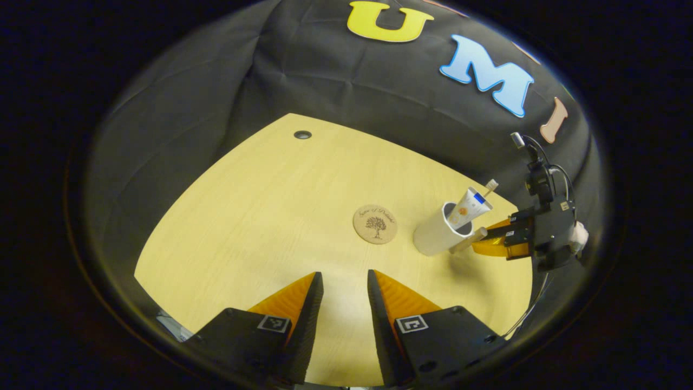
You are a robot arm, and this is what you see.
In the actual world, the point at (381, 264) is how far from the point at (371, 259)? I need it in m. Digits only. 0.023
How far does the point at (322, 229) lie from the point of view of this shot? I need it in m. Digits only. 0.322
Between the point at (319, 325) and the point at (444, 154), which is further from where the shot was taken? point at (444, 154)
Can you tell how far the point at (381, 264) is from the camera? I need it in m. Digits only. 0.312
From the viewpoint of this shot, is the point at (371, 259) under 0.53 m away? yes
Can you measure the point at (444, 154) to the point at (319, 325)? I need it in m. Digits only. 0.737
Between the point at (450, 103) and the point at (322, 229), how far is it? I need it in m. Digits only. 0.628
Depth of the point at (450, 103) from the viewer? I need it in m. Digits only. 0.447
